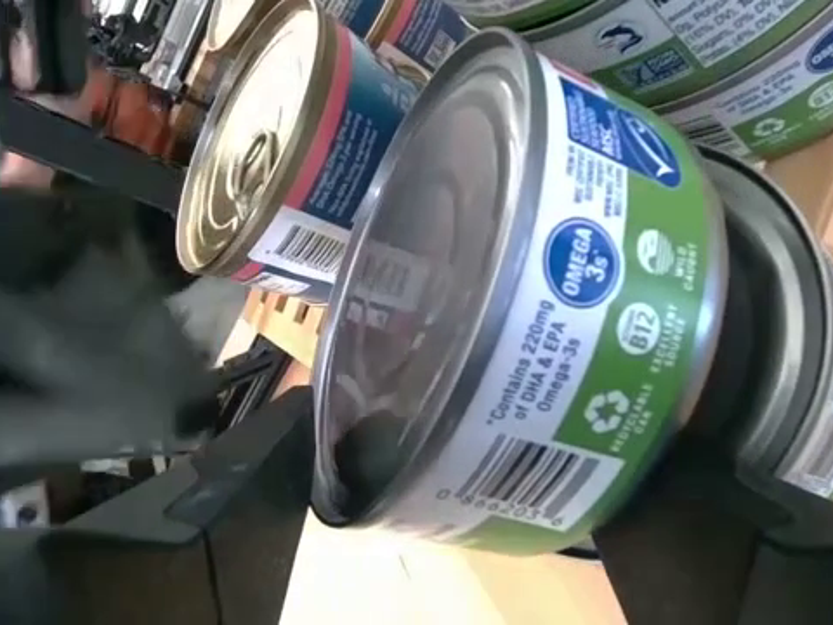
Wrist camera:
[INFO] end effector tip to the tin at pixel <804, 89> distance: 3.7 inches.
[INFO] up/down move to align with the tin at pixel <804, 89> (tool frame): Up: 2.3 inches.
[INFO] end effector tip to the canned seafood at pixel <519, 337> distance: 1.8 inches.
